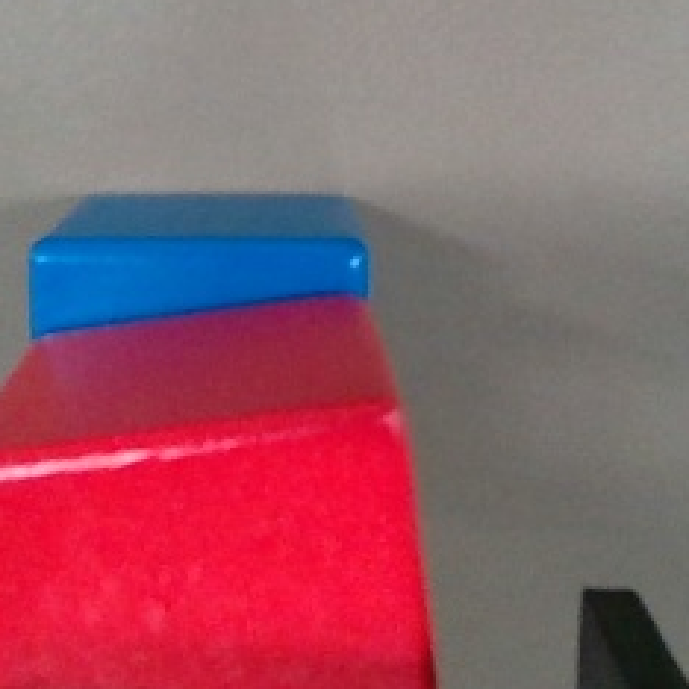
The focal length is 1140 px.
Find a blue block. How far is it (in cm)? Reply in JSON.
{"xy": [201, 266], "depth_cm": 16.7}
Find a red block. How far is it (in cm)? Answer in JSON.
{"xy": [201, 584], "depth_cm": 11.8}
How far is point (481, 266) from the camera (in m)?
0.216
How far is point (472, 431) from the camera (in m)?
0.221
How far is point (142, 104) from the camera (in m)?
0.211
